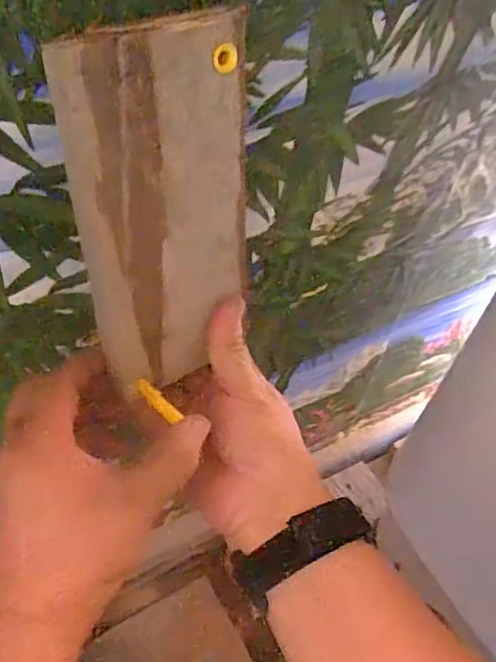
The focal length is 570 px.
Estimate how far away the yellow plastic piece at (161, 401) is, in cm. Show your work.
Endpoints: (138, 382), (178, 422)
Physical size ≈ 3.2 cm
Size in pixels = √((178 − 138)² + (422 − 382)²) = 57 px
Distance from the camera = focal length × physical size / size in pixels = 570 × 3.2 / 57 = 32.0 cm
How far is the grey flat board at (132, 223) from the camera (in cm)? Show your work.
Endpoints: (127, 24), (196, 371)
Physical size ≈ 17.9 cm
Size in pixels = √((196 − 127)² + (371 − 24)²) = 354 px
Distance from the camera = focal length × physical size / size in pixels = 570 × 17.9 / 354 = 28.8 cm
